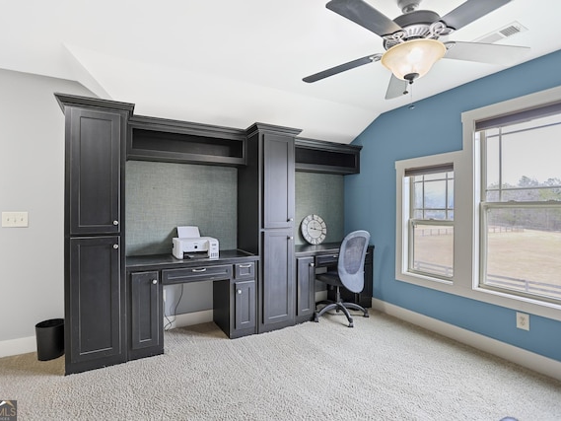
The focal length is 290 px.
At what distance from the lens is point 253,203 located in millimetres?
3188

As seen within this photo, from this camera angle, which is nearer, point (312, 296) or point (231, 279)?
point (231, 279)

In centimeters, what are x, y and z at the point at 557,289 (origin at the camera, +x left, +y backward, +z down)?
(-227, -244, 65)

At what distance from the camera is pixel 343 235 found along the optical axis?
4.48 metres

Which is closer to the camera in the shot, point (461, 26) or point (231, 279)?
point (461, 26)

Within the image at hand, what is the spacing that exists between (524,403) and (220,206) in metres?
3.12

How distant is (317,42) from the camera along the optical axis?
223 cm

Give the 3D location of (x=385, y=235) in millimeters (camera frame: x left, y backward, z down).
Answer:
(-1375, -3810, 323)

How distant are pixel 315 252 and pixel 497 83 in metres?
2.43

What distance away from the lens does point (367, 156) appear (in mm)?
4088

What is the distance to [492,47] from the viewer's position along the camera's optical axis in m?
1.71

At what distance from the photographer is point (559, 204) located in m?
2.39

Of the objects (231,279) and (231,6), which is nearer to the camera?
(231,6)

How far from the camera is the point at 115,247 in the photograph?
2379 millimetres

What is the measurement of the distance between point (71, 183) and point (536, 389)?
3.85 m

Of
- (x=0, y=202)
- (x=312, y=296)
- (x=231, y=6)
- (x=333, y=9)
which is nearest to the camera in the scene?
(x=333, y=9)

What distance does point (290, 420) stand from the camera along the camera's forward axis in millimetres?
1807

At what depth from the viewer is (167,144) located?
3.07m

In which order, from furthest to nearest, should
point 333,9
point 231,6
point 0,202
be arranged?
point 0,202 > point 231,6 > point 333,9

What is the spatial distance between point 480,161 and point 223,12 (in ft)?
8.81

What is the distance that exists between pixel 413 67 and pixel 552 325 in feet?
7.71

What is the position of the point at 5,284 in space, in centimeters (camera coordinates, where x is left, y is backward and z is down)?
(246, -248, 66)

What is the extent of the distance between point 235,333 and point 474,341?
2.34 metres
